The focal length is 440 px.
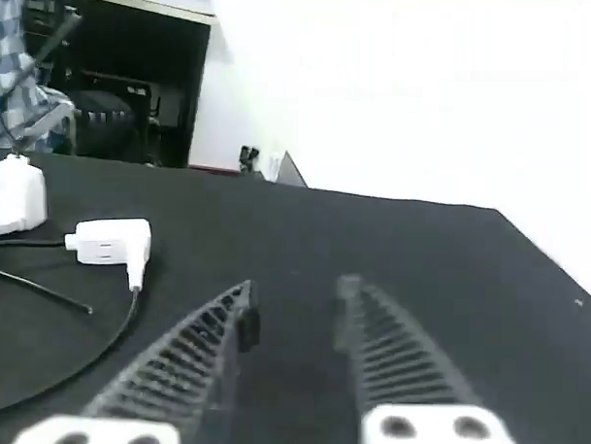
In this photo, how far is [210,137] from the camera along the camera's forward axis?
5.012 feet

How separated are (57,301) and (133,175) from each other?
6.62 inches

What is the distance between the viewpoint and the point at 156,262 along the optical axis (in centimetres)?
33.6

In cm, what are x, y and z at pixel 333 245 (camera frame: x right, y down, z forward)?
(3.5, 2.2, 40.7)

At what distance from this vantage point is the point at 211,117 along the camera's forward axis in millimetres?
1492

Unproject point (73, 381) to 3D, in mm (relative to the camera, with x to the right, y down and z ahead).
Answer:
(-124, 89, 247)

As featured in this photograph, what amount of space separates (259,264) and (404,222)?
18.1 cm

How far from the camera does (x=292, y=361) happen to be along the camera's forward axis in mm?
292

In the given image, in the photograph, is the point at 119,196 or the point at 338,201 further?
the point at 338,201

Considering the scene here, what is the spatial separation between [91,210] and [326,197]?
0.755ft

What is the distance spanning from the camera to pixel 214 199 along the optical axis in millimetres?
423

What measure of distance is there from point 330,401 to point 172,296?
0.424 ft

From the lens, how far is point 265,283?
34.5 cm

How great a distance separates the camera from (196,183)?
1.443 ft

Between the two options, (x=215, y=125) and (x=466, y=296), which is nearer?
(x=466, y=296)

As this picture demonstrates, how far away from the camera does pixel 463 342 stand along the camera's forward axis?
0.343 m
